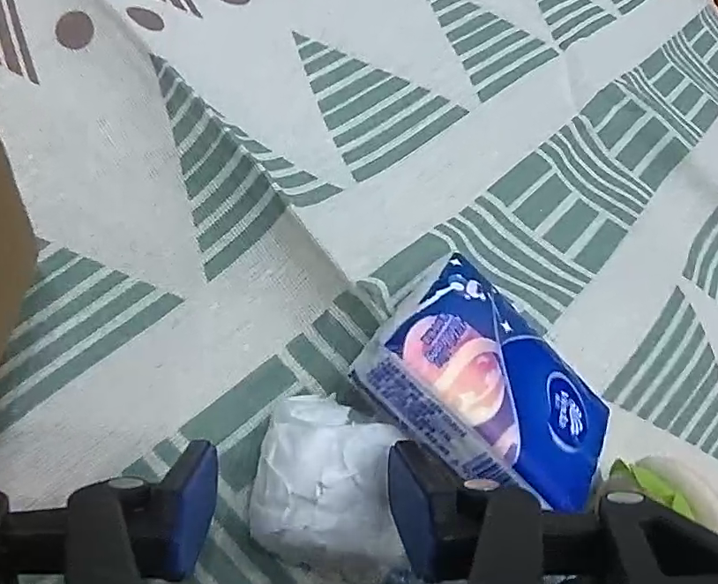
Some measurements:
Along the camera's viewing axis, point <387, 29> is 277 mm out.
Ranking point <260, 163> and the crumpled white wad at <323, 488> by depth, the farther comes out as point <260, 163>.
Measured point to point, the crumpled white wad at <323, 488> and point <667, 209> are 224 mm apart.
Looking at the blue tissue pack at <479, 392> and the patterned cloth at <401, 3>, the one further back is the patterned cloth.
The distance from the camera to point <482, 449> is 157 mm.
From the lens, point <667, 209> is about 285 mm away.
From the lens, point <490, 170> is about 260 mm away.
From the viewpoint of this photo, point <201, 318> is 192 mm away.
